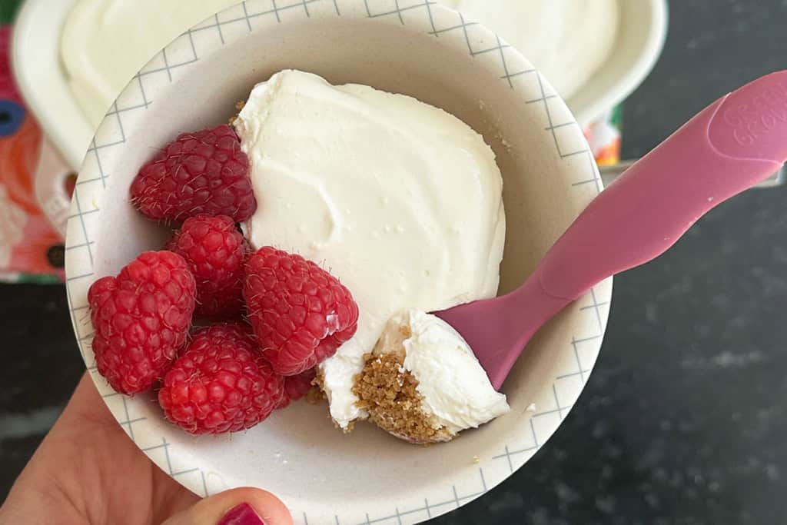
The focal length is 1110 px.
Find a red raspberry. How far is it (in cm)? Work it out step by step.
Pixel: (141, 319)
Endpoints: (116, 390), (166, 251)
Apparent size = √((166 − 116)² + (390 − 251)²) = 148 px
Real size ≈ 2.6 cm
Depth = focal length × real size / apparent size = 1110 × 2.6 / 148 = 19.5 cm
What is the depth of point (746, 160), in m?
0.178
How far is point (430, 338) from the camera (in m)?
0.208
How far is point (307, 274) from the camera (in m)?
0.205
